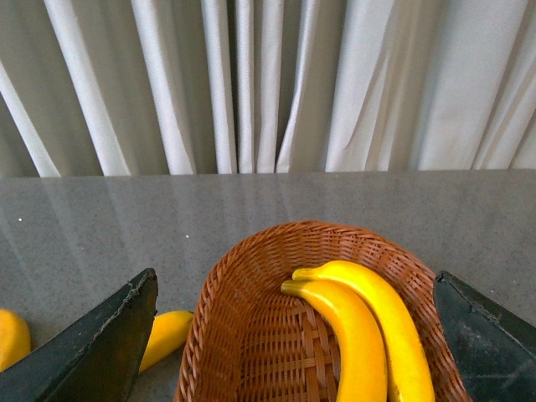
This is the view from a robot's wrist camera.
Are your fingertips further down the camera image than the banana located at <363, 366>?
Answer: no
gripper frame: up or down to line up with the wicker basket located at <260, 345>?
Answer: down
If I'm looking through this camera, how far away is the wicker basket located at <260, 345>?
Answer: 33.6 centimetres
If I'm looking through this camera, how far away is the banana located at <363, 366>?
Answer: 26.6 centimetres
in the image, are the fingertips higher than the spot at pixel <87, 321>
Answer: yes
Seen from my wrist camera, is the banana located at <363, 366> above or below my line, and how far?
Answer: down: 17.6 centimetres
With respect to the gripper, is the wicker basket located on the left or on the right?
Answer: left
